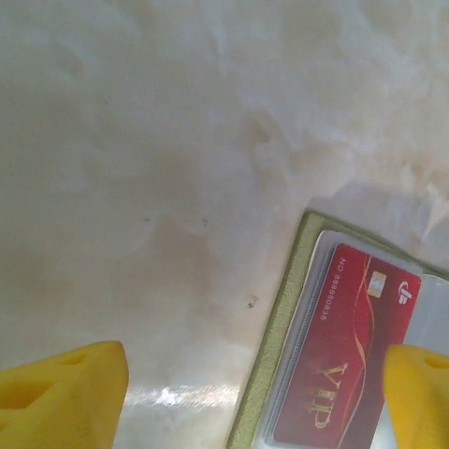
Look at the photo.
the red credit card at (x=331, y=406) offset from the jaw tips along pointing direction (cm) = 4
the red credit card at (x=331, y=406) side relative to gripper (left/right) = right
